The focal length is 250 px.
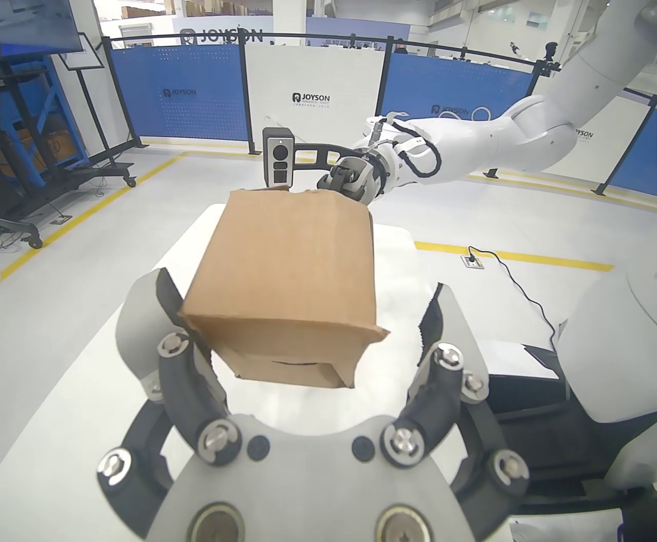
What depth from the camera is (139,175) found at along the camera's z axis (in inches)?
93.63

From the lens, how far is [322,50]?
2.28 m

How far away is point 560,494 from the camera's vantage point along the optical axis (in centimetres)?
51.5

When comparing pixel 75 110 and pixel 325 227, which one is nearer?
pixel 325 227

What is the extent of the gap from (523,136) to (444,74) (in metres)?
2.83

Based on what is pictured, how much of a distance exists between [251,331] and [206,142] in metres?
3.66

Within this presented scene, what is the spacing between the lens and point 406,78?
2363mm

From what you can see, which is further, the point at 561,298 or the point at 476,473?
the point at 561,298

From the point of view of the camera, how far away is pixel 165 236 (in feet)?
5.32

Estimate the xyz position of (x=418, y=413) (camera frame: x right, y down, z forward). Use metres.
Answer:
(0.030, 0.039, 0.069)

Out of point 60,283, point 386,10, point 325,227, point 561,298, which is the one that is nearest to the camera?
point 325,227

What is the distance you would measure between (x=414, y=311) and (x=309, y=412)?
11.10 inches

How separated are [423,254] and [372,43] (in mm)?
2540

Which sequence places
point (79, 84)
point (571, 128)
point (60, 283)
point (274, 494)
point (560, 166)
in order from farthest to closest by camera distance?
1. point (560, 166)
2. point (79, 84)
3. point (60, 283)
4. point (571, 128)
5. point (274, 494)

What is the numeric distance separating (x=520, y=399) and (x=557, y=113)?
2.233 ft

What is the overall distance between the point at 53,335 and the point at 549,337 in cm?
239.4

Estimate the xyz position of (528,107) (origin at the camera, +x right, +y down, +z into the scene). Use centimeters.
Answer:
(32.1, -25.3, 33.9)

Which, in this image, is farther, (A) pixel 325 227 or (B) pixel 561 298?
(B) pixel 561 298

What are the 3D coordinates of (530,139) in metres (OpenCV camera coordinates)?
(0.320, -0.201, 0.339)

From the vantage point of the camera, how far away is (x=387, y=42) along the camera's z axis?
221.2 cm

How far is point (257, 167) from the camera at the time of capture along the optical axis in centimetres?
265.4

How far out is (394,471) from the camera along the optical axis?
0.05 m

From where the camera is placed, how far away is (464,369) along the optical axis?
84 mm
